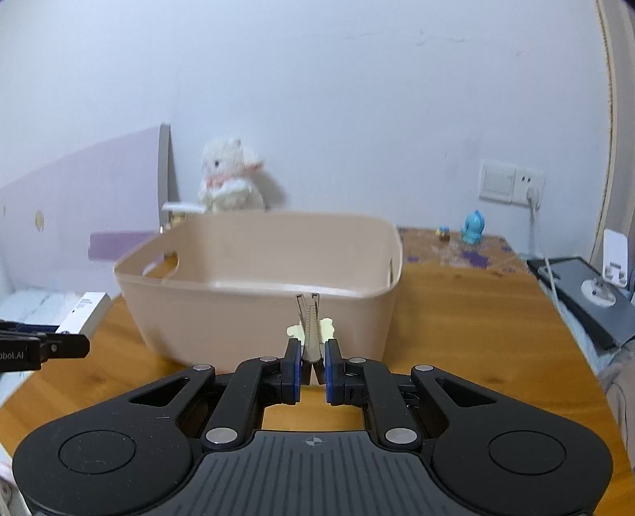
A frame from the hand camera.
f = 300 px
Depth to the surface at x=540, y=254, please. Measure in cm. approximately 65 centimetres
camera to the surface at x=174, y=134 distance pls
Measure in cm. approximately 73 centimetres
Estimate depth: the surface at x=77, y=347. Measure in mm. approximately 171 millimetres
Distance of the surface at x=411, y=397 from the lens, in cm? approximately 8 centimetres
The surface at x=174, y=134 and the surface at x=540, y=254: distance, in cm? approximately 104 centimetres
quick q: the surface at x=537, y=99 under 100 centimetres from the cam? yes
